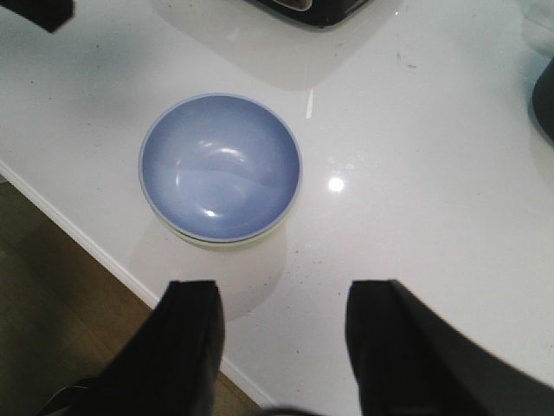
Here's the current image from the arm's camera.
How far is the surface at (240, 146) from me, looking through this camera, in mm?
Approximately 410 mm.
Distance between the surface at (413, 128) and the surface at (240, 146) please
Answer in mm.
approx 198 mm
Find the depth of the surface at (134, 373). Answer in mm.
That's 79 mm.
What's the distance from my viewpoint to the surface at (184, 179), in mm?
Maybe 396 mm.
